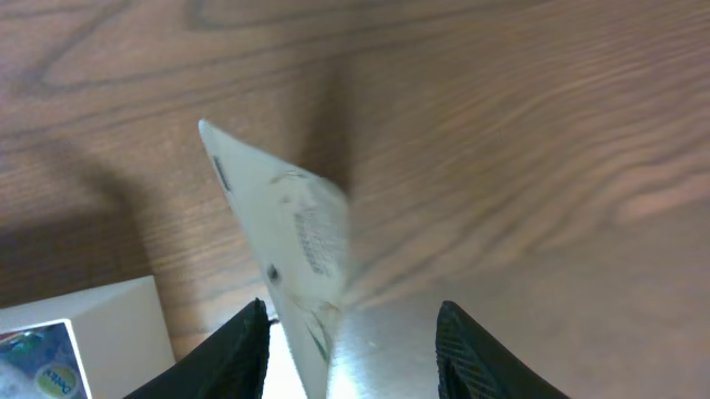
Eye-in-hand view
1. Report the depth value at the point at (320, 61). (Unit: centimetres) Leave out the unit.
28.3
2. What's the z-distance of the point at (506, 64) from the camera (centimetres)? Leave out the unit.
28.9
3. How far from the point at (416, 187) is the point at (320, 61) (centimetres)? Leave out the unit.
12.6
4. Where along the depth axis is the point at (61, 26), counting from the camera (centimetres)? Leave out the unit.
27.5
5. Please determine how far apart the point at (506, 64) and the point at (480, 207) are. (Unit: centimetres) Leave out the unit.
11.7
